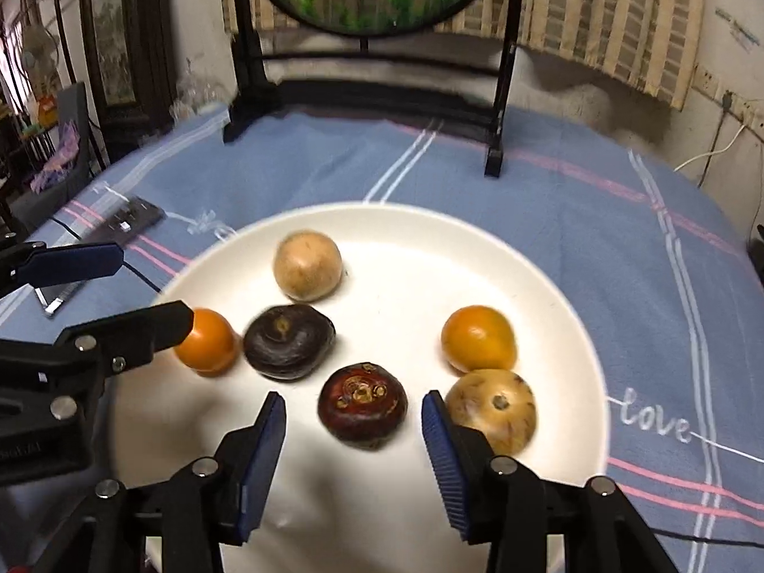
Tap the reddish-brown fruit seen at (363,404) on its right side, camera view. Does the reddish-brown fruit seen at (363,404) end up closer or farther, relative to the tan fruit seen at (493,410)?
farther
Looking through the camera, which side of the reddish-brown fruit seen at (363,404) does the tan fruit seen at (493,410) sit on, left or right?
right
